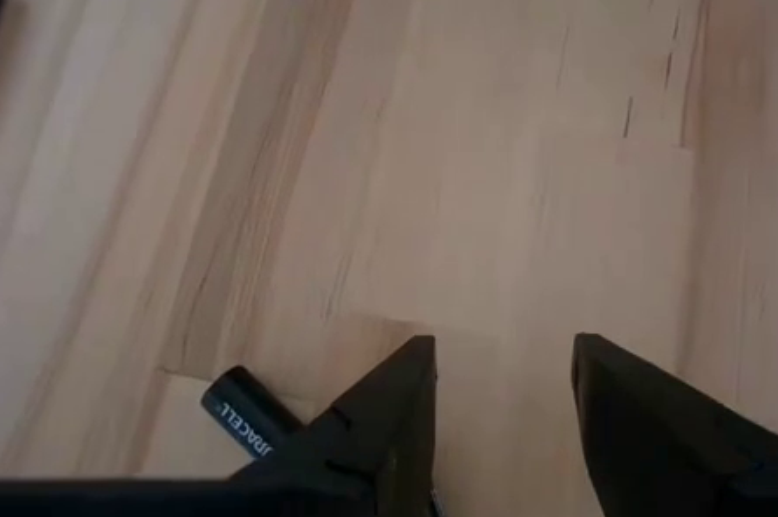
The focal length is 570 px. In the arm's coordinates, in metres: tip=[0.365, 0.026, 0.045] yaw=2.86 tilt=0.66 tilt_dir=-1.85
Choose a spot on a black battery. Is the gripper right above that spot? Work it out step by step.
Black battery: at (243, 421)
Spot straight below the gripper: (487, 383)
Error right in the image ≈ -0.060 m
Error up in the image ≈ -0.010 m
Image right, in the arm's axes = (cos(yaw), sin(yaw)) = (cos(2.86), sin(2.86)) = (-0.961, 0.278)
Image up, in the arm's axes = (-sin(yaw), cos(yaw)) = (-0.278, -0.961)
Move = error right · image right + error up · image up = -0.060 · (-0.961, 0.278) + (-0.010) · (-0.278, -0.961) = (0.060, -0.007) m
Goal = tip + move = (0.365, 0.026) + (0.060, -0.007) = (0.425, 0.019) m
Length of the move = √(0.060² + (-0.007)²) = 0.060 m
Lined up (within 0.02 m)? 0.060 ≥ 0.02, so no
